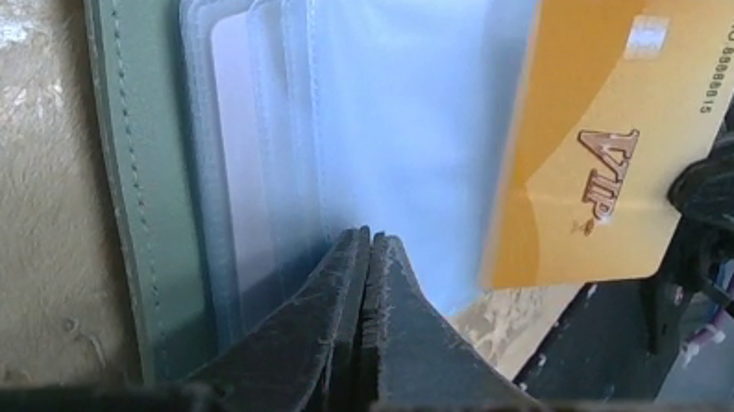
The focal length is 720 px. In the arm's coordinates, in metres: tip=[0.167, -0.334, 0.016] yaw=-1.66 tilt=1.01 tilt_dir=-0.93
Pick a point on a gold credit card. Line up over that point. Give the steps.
Gold credit card: pixel (631, 72)
Where the gripper would land: (327, 234)
Error right in the image ~ 0.053 m
Error up in the image ~ 0.033 m
Image right, in the arm's axes = (cos(yaw), sin(yaw)) = (cos(-1.66), sin(-1.66)) = (-0.089, -0.996)
Image up, in the arm's axes = (-sin(yaw), cos(yaw)) = (0.996, -0.089)
Move = error right * image right + error up * image up = 0.053 * (-0.089, -0.996) + 0.033 * (0.996, -0.089) = (0.028, -0.056) m
Goal = tip + move = (0.167, -0.334) + (0.028, -0.056) = (0.195, -0.390) m
Distance to move = sqrt(0.028**2 + (-0.056)**2) = 0.063 m
Lined up already (within 0.02 m)? 0.063 >= 0.02, so no
